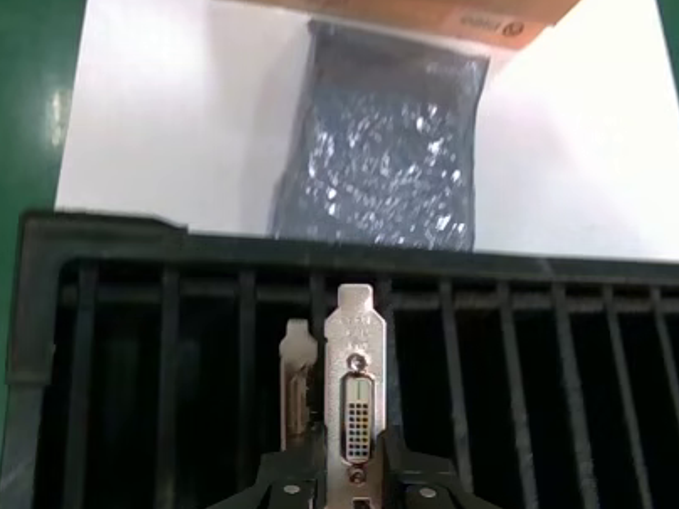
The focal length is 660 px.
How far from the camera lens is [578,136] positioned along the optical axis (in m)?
0.631

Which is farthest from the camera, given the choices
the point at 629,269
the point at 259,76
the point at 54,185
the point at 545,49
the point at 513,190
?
the point at 54,185

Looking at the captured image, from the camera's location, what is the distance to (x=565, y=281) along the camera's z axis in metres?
0.404

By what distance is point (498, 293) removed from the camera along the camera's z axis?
40.5cm

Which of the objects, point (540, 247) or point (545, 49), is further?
point (545, 49)

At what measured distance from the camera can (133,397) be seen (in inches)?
13.75

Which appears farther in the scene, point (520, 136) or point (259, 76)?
point (520, 136)

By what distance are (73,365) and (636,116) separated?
591mm

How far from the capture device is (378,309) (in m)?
0.377

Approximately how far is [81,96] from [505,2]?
0.363 metres

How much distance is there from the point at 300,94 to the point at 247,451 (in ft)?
1.027

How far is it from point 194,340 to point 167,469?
0.231 feet

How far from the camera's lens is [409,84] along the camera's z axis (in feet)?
1.798

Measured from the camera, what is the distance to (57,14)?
120.1 cm

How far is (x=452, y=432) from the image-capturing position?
370mm

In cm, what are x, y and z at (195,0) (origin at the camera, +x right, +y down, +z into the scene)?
(-12.0, -21.1, 53.0)

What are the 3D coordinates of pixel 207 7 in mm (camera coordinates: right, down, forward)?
(-110, -207, 532)

